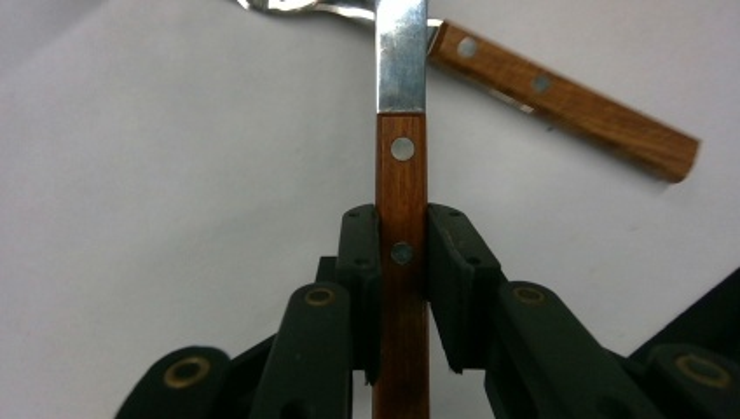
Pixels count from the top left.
how far apart the spot at pixel (730,250) and the knife at pixel (402,227)
Use cm. Leave out the unit. 13.2
How far from the spot at pixel (353,20) is the spot at pixel (30,323)? Use cm. Leave out the unit. 15.1
How far does the camera sit from the knife at pixel (402,227)? Use cm. Leave out the unit. 9.1
